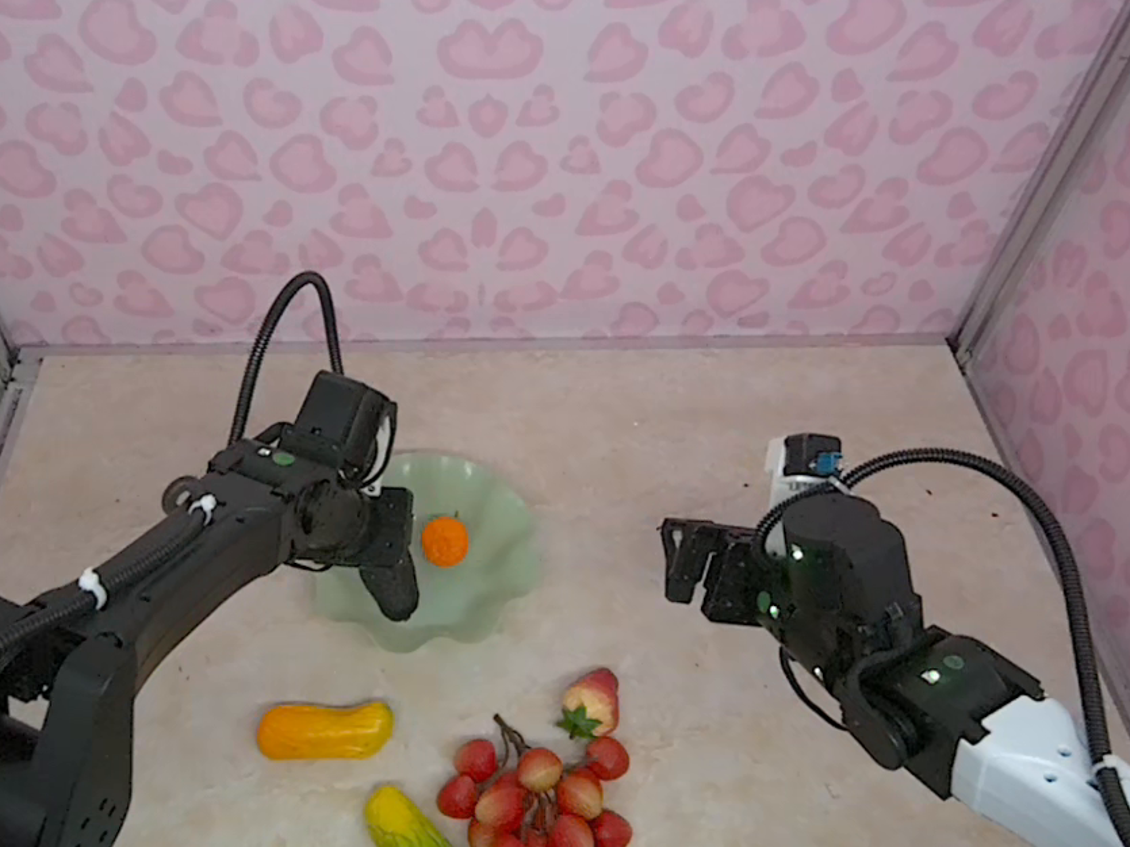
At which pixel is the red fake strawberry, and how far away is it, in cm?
(590, 702), 88.8 cm
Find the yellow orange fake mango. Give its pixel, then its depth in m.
(357, 729), 0.888 m
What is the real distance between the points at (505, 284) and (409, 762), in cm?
56.9
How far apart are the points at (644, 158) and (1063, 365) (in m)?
0.509
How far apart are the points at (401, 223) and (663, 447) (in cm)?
38.9
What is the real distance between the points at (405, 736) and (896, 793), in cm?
43.3
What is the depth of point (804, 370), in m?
1.220
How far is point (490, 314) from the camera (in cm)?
124.3
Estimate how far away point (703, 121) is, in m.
1.044
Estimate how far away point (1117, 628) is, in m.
1.027
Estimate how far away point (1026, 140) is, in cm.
105.8
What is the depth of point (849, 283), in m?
1.215
